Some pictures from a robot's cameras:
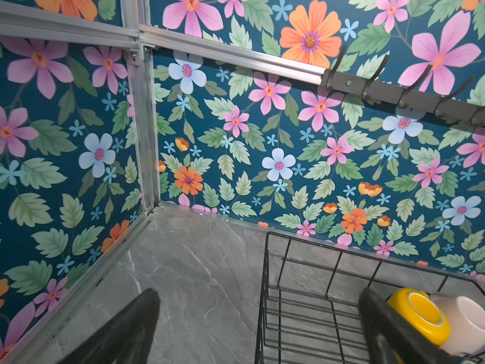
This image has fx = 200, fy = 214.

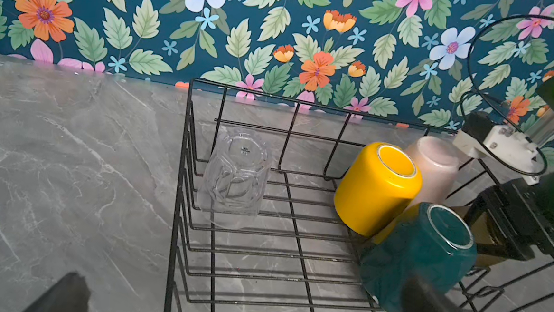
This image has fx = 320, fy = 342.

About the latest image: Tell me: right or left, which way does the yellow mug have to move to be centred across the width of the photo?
left
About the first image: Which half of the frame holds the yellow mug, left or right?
right
